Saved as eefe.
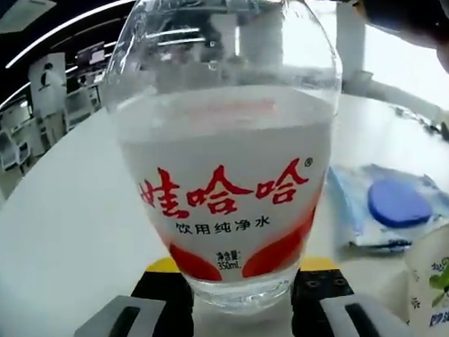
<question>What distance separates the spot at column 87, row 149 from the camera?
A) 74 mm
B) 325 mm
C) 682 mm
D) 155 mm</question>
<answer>B</answer>
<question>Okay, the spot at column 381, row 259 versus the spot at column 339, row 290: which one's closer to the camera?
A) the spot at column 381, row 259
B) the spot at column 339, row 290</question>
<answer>B</answer>
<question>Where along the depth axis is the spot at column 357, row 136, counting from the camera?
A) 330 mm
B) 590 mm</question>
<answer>A</answer>
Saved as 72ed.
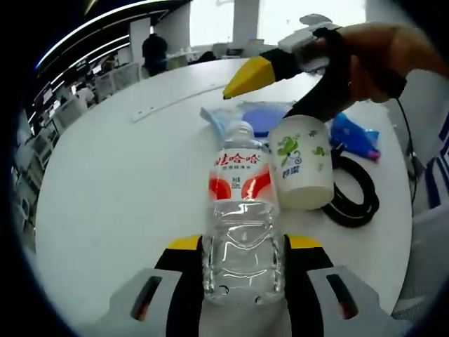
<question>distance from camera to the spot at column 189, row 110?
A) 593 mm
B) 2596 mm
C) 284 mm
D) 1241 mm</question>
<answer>C</answer>
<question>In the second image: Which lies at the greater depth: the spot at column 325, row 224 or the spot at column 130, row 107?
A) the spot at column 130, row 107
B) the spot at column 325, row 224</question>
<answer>A</answer>
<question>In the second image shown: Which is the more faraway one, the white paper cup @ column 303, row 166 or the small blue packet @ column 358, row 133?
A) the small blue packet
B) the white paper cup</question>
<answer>A</answer>
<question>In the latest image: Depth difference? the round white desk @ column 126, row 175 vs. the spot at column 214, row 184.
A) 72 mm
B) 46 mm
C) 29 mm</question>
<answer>A</answer>
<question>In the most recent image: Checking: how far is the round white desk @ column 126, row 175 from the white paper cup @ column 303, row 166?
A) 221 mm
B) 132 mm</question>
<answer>A</answer>
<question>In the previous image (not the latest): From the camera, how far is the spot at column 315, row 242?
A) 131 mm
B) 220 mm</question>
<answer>A</answer>
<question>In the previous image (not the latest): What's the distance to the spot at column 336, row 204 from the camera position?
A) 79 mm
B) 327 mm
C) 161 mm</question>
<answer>C</answer>
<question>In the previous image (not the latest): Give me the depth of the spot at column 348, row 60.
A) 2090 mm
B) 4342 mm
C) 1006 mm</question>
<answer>A</answer>
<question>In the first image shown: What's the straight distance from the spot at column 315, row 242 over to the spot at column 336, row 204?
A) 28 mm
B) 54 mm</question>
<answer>B</answer>
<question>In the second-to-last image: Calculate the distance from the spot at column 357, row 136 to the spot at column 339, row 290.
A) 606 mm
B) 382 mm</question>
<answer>B</answer>
